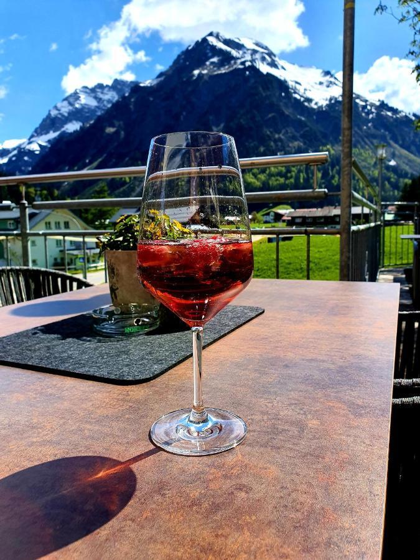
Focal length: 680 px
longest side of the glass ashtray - 0.100m.
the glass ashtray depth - 1.038m.
